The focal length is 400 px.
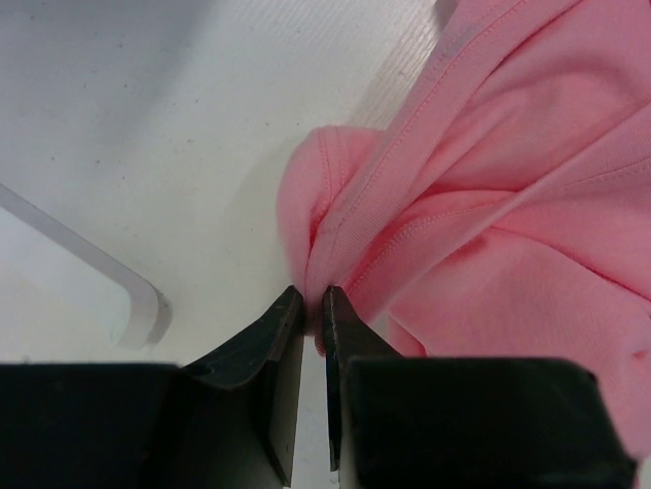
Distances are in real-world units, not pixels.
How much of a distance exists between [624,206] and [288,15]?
0.174 m

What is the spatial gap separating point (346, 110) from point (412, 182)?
0.068 m

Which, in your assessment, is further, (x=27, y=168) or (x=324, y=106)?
(x=27, y=168)

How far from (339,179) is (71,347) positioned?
201 millimetres

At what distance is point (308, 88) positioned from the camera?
207 mm

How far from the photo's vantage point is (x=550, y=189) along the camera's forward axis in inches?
5.92

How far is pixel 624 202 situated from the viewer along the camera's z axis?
14.5 cm

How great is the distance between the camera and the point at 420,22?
7.74 inches

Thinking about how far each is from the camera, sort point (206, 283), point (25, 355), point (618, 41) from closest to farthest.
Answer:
1. point (618, 41)
2. point (206, 283)
3. point (25, 355)

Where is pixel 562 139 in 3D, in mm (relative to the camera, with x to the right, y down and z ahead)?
(86, -38, 145)

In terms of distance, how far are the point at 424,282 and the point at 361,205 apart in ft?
0.134

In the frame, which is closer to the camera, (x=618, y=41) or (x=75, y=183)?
(x=618, y=41)

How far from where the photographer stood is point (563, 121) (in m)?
0.144

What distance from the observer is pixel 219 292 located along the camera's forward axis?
0.228 metres

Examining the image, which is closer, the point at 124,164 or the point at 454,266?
the point at 454,266

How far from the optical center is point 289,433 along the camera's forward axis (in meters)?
0.109

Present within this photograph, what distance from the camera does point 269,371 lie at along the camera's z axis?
0.079 m

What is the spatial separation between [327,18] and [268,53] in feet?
0.112

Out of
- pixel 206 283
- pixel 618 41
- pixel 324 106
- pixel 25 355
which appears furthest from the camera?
pixel 25 355

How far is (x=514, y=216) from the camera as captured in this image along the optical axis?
0.157 m

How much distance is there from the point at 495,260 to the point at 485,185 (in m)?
0.031

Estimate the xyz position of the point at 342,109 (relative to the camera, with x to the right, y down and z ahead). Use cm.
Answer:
(0.9, -6.9, 20.7)

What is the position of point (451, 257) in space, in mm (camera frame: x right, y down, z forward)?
(50, 5, 158)
